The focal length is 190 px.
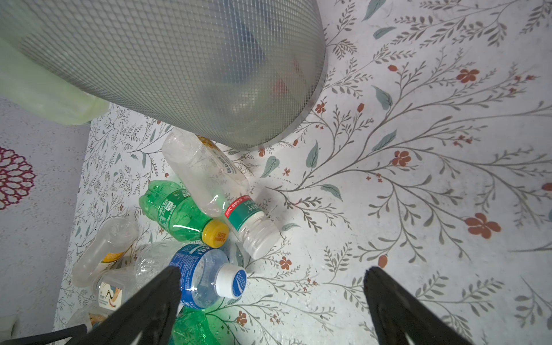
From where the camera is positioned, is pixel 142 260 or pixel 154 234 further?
pixel 154 234

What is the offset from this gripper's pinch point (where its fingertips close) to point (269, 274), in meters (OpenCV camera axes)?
(-0.004, 0.071, 0.139)

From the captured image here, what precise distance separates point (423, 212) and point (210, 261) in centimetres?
22.7

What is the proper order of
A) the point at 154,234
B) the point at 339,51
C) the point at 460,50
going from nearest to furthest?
the point at 460,50, the point at 339,51, the point at 154,234

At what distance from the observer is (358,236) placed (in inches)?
7.71

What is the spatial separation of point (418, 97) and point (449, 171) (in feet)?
0.245

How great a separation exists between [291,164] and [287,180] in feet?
0.067

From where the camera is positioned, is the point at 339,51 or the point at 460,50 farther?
the point at 339,51

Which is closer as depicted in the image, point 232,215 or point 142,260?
point 232,215

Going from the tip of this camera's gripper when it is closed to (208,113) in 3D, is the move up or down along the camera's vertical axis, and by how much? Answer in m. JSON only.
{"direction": "up", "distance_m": 0.098}

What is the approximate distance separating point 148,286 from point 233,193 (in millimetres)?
155

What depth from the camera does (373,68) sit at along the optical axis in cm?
22.4

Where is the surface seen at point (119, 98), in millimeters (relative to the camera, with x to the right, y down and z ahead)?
(-118, -50, 147)

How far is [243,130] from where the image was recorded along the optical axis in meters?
0.223

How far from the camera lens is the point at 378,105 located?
0.213 m

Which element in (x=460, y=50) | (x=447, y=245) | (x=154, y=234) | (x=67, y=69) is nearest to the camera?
(x=67, y=69)

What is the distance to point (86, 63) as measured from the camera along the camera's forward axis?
0.363 ft

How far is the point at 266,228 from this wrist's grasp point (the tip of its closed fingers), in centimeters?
11.5

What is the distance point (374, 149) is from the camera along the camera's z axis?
0.676 feet

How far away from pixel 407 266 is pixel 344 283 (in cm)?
5.9

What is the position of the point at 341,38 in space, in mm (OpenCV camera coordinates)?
(88, -159, 253)

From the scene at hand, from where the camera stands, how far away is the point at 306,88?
219 mm

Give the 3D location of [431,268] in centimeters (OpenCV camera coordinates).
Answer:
(13.4, 8.0, 16.4)

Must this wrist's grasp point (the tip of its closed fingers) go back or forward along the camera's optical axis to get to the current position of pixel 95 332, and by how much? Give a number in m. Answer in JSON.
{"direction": "back", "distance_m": 0.037}

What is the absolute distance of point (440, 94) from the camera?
18.7cm

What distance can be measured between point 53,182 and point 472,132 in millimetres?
956

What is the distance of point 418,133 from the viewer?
18.9 cm
